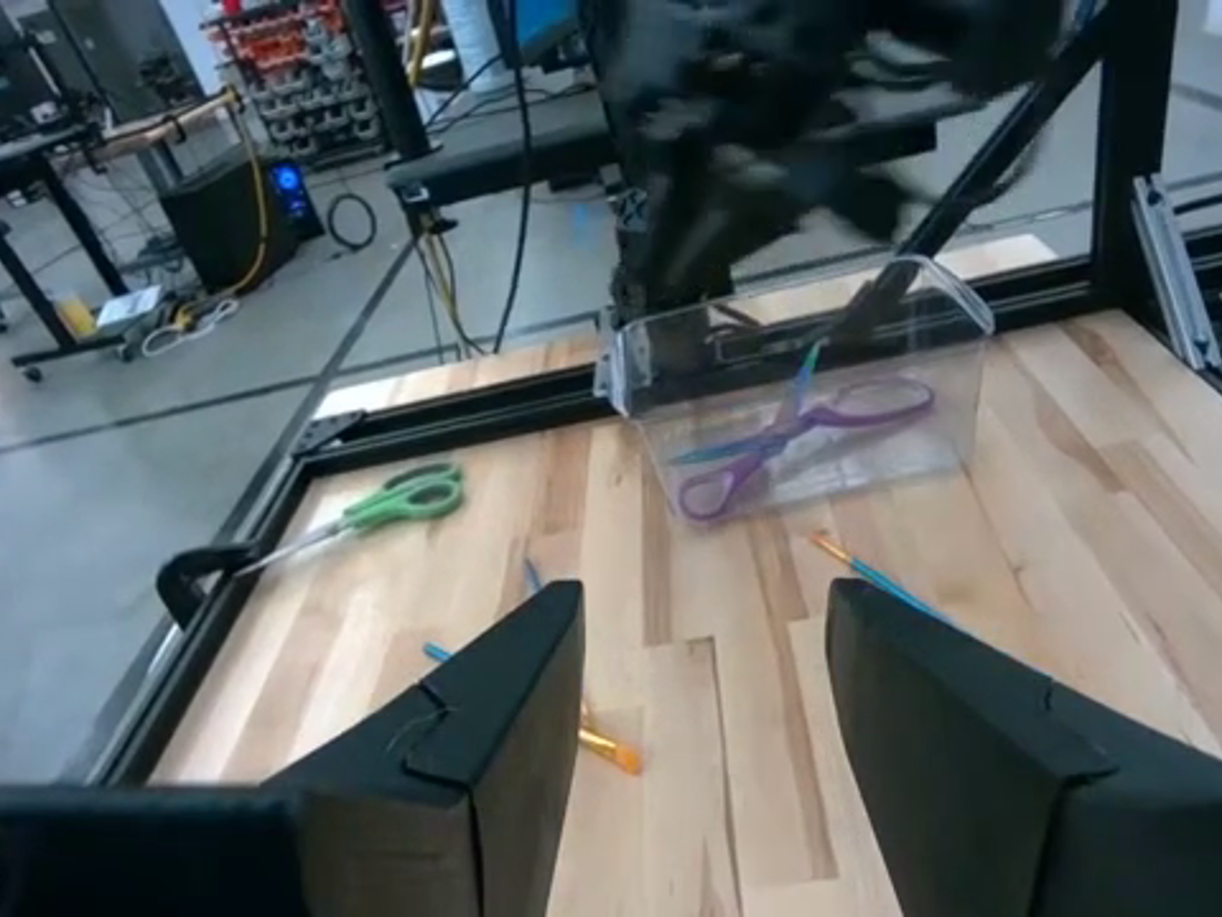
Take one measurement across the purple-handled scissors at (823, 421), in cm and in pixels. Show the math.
True size ≈ 17.0 cm
Opposite edges: (678, 497), (906, 379)
Size in pixels = √((906 - 678)² + (497 - 379)²) = 257 px
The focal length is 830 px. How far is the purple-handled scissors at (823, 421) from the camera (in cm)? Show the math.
Distance = focal length · true size / size in pixels = 830 · 17.0 / 257 = 54.9 cm
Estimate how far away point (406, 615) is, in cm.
58.0
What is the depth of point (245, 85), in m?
5.17
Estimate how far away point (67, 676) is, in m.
2.10
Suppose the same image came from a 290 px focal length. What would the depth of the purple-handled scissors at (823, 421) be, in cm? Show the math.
Distance = focal length · true size / size in pixels = 290 · 17.0 / 257 = 19.2 cm
